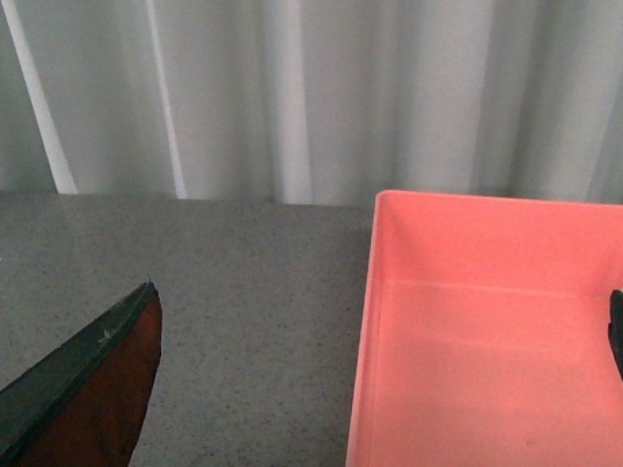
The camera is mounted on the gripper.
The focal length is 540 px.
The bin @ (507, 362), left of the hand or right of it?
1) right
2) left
1
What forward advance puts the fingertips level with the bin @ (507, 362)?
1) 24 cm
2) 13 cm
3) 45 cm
1
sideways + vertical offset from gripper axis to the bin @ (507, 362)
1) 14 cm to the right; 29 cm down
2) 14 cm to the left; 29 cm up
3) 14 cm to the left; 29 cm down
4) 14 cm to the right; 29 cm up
1
